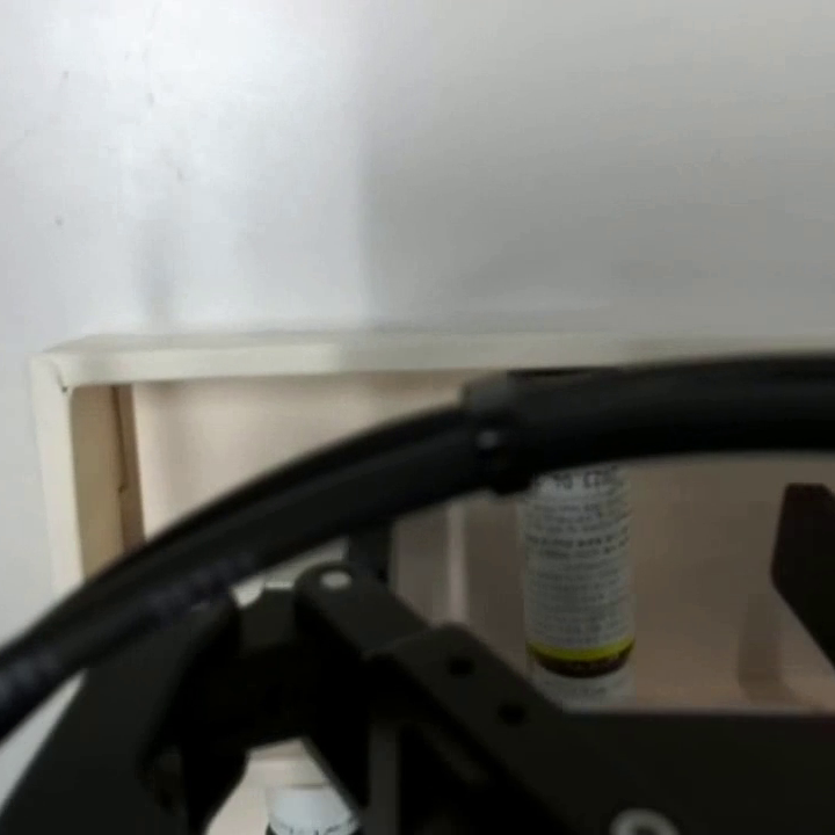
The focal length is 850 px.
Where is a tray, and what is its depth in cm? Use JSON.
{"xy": [340, 356], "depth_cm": 16.5}
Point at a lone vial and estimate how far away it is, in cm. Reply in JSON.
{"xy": [579, 557], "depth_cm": 17.3}
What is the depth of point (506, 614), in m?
0.19
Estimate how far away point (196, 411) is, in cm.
18.4
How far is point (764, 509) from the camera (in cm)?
19.3
